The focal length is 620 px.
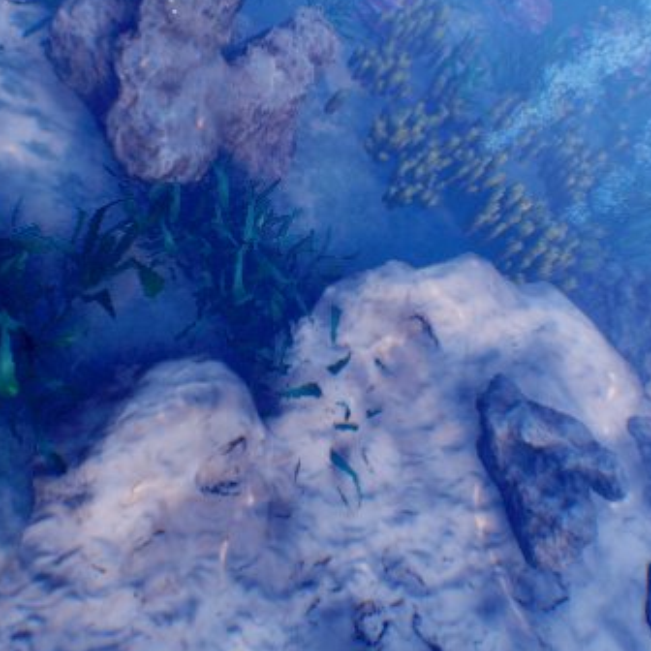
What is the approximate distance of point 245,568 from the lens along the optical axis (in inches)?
200

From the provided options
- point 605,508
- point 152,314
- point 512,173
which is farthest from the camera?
point 512,173

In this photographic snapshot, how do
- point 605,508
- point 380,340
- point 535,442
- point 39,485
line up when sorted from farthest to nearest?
point 605,508
point 380,340
point 535,442
point 39,485

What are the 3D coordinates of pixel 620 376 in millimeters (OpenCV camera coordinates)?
(3561, 539, 7981)

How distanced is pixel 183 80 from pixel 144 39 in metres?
0.53

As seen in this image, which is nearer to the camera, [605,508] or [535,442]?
[535,442]

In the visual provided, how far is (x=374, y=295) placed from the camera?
6590mm

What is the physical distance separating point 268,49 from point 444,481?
15.9 feet

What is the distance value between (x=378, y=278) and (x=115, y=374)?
113 inches

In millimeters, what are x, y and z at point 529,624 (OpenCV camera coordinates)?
(1761, 2538, 6083)

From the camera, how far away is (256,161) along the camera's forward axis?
699 centimetres

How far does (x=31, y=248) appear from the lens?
4600mm

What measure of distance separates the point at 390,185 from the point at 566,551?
4683 mm

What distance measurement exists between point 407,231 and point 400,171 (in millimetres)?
806

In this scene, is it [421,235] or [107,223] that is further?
[421,235]

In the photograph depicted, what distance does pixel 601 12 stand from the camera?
12.2 metres

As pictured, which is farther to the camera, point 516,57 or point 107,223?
point 516,57

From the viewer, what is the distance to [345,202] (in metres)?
7.82

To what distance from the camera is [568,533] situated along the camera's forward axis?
5.95 m

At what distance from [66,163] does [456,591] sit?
525 cm

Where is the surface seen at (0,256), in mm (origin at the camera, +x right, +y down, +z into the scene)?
(-2400, -522, 4411)

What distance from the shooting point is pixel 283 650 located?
4961mm

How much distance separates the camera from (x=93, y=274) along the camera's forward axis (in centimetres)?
467
